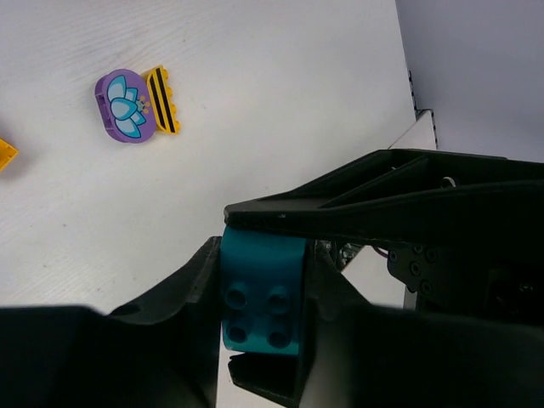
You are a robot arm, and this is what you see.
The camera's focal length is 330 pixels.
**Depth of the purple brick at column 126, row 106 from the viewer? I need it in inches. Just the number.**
11.2

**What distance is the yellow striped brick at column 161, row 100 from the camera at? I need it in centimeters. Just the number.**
30.3

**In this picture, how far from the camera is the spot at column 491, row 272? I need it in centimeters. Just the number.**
11.2

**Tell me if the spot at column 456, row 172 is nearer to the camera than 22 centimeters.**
yes

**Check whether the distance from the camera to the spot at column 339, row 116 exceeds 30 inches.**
no

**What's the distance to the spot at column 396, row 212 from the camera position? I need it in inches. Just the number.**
3.8

